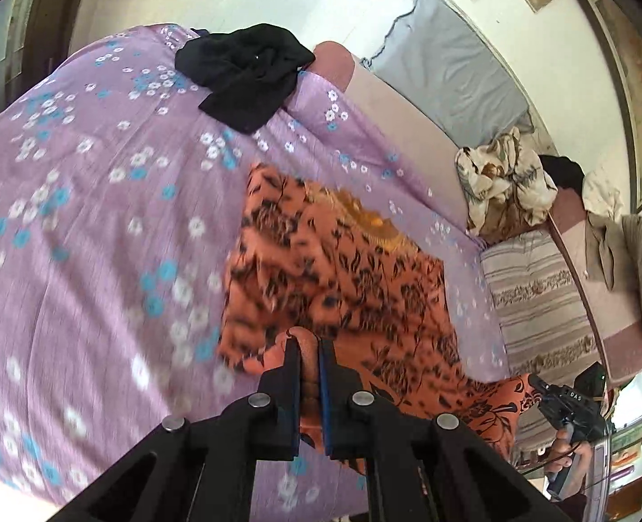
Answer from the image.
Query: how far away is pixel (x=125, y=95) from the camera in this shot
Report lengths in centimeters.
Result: 29.8cm.
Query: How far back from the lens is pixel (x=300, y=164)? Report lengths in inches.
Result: 19.0in.
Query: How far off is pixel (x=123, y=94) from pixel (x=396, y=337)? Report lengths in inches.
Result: 23.1in.
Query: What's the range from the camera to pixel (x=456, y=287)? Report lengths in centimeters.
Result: 63.4cm.
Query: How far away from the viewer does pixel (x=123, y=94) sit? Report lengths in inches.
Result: 11.6in.
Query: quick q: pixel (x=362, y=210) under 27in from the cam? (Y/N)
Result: Y.
